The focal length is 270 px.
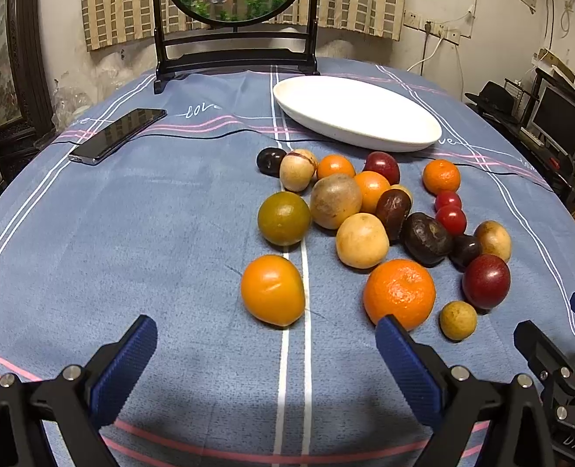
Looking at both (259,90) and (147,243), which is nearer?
(147,243)

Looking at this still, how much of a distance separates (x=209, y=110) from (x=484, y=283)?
1.252ft

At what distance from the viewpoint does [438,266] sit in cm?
19.7

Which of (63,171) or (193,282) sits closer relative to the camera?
(193,282)

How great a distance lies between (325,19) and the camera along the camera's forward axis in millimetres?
859

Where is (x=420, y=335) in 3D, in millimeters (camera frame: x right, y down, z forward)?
(90, 67, 154)

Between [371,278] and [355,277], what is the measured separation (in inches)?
1.18

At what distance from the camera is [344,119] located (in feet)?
1.200

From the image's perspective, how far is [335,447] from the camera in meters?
0.102

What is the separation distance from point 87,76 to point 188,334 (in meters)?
1.549

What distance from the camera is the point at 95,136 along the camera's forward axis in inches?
11.94

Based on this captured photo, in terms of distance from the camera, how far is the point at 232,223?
0.213 metres

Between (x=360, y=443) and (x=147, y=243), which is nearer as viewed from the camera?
(x=360, y=443)

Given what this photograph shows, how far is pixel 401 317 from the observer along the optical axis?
13.7 cm

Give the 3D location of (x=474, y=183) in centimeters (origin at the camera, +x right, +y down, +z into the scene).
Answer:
(24.8, -6.6, 28.7)

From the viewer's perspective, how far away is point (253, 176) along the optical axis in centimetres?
25.6

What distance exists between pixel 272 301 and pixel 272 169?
5.95 inches

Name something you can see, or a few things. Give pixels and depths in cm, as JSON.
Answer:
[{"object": "blue tablecloth", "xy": [135, 234], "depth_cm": 19.7}, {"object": "smooth orange fruit", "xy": [273, 290], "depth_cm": 13.9}, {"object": "mandarin", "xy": [399, 293], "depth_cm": 14.0}, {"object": "black phone", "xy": [118, 135], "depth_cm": 30.7}]
